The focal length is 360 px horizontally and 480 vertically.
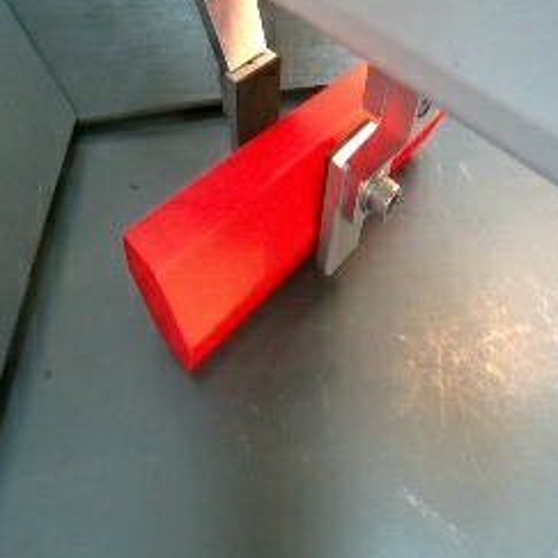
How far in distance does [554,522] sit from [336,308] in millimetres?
81

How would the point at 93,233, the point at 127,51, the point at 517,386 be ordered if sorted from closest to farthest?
the point at 517,386, the point at 93,233, the point at 127,51

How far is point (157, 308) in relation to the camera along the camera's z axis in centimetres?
11.5

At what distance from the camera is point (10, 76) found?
173mm

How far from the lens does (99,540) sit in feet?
0.33

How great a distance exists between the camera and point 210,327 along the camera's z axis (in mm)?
111

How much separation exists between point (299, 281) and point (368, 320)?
3.0 cm

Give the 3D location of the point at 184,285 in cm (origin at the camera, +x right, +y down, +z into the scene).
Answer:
(-2.7, 0.1, 10.2)

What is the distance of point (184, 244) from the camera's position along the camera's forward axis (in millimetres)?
101

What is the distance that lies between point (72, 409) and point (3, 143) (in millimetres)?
101

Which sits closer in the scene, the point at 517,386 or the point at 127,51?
the point at 517,386

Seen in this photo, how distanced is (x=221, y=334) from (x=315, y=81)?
144 mm

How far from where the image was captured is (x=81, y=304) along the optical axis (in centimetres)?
14.5

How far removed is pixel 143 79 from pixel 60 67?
0.05m

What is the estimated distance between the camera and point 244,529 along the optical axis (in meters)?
0.10

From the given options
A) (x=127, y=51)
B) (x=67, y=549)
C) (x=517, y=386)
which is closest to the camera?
(x=67, y=549)

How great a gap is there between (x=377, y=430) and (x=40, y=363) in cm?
12.3

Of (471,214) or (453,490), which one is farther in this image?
(471,214)

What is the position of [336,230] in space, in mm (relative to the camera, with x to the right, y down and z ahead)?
(19, -12, 123)

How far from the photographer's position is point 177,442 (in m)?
0.12

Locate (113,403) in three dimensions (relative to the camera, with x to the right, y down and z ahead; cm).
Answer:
(-5.8, 3.3, 12.3)

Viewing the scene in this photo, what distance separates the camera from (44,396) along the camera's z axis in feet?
0.41
